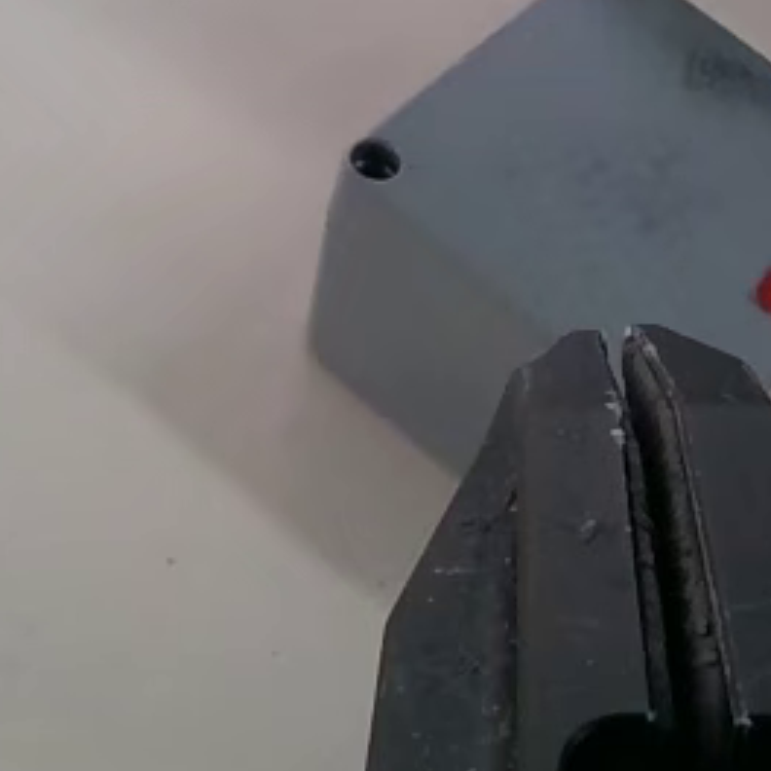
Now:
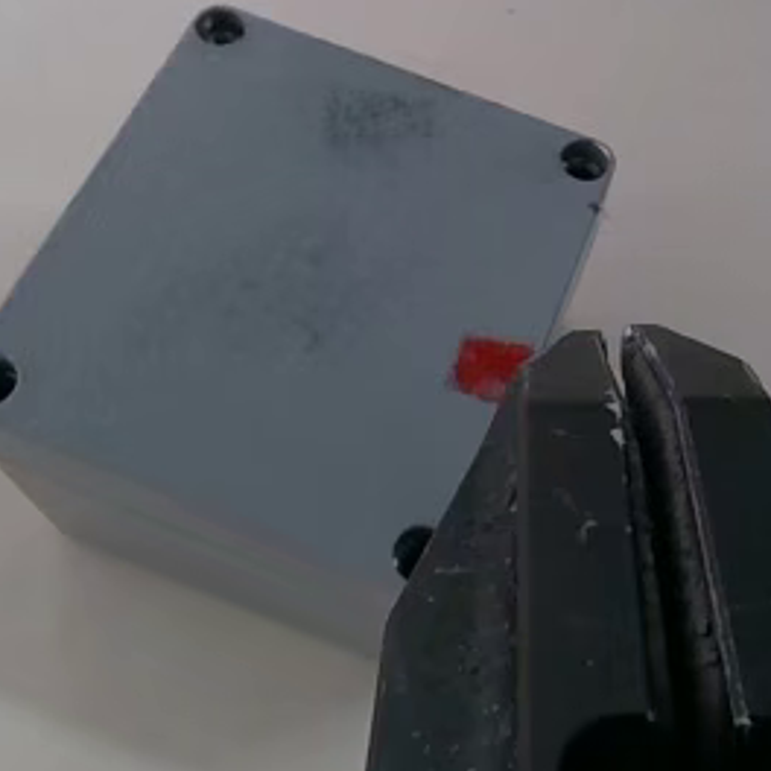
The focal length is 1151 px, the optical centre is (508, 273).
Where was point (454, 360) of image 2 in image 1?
[758, 282]
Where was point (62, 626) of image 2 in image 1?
[293, 427]
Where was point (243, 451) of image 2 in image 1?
[574, 287]
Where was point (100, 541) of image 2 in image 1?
[355, 363]
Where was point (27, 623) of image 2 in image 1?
[264, 414]
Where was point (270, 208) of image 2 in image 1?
[627, 115]
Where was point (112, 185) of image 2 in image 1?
[504, 52]
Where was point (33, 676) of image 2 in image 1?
[258, 459]
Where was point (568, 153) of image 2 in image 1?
out of view
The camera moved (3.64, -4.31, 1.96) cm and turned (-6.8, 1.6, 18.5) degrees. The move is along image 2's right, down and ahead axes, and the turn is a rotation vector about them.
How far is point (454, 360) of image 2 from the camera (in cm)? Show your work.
In image 1: (758, 282)
Lens distortion: small
Corrected for the turn = (758, 282) rotated by (6.8, -1.6, -18.5) degrees = (695, 72)
Parallax in y = 72 − 360 = -288 px
Pixels from centre = 72 − 273 = -201 px
Depth = (focal length × move down − pixels from centre × move ahead) / parallax = (1151 × (-4.31) − (-201) × 1.96) / (-288) = (-4960.81 − (-393.96)) / (-288) = -4566.85 / (-288) = 15.9 cm
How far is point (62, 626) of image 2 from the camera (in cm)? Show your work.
In image 1: (293, 427)
Lens distortion: small
Corrected for the turn = (293, 427) rotated by (6.8, -1.6, -18.5) degrees = (301, 357)
Parallax in y = 357 − 626 = -269 px
Pixels from centre = 357 − 273 = 84 px
Depth = (focal length × move down − pixels from centre × move ahead) / parallax = (1151 × (-4.31) − 84 × 1.96) / (-269) = (-4960.81 − 164.64) / (-269) = -5125.45 / (-269) = 19.1 cm
